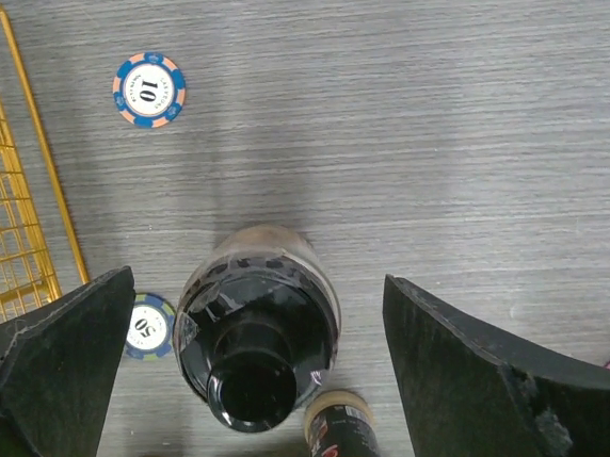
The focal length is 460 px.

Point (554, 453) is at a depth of 0.066m.
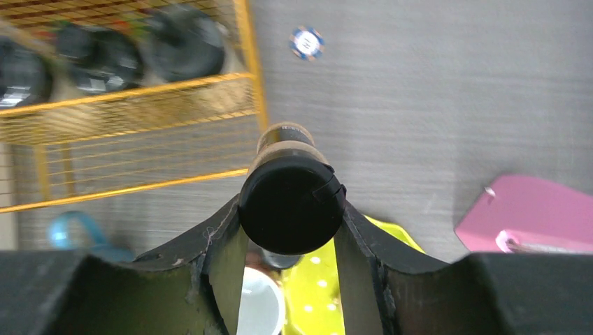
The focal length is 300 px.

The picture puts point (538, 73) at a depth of 0.401m.
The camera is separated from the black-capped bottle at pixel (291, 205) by 0.116m.
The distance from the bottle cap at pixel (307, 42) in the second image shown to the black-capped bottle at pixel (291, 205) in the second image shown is 0.324m.
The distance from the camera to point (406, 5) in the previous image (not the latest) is 0.250m.
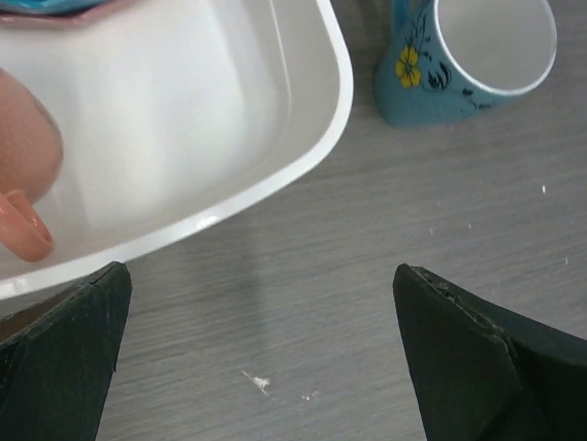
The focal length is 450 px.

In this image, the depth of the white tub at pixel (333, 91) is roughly 0.246m.
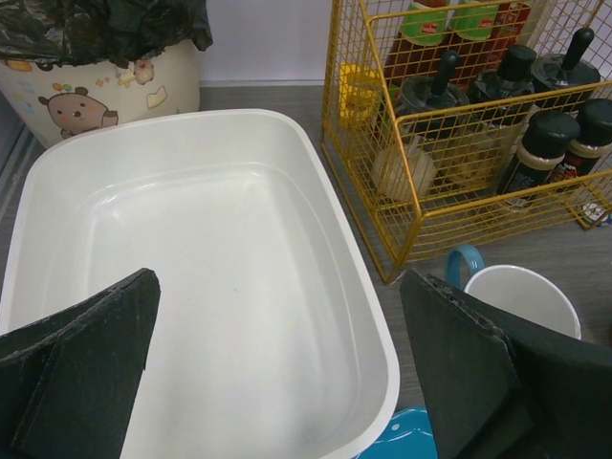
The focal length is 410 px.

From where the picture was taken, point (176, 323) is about 0.379m away.
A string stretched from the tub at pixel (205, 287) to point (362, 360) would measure 0.169m.
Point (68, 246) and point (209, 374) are 0.194m apart.
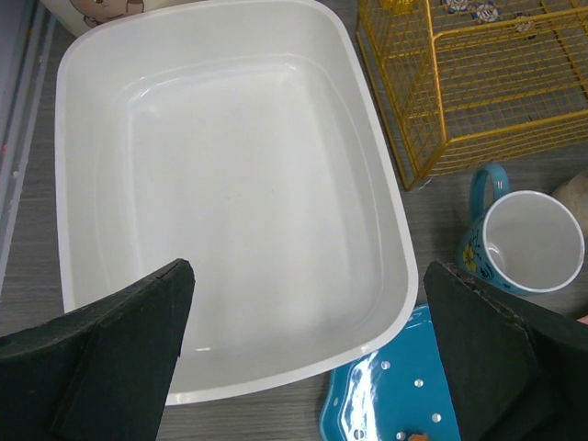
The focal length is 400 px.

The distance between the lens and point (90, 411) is 0.081m.
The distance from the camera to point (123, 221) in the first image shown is 0.256m.
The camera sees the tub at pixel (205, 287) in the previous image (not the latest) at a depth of 0.402m.
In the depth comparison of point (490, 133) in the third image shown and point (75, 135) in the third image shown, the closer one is point (75, 135) in the third image shown.
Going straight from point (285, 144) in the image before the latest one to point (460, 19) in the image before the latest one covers 0.205m.
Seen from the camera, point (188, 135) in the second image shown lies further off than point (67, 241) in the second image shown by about 0.089m.
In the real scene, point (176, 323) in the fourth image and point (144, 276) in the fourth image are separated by 0.266m, point to point.
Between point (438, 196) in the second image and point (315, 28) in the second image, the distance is 0.270m.
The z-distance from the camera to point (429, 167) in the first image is 0.260m.
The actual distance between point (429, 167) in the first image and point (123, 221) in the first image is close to 0.175m.
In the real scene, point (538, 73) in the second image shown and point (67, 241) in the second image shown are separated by 0.590m, point to point.
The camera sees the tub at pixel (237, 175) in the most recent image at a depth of 0.426m.
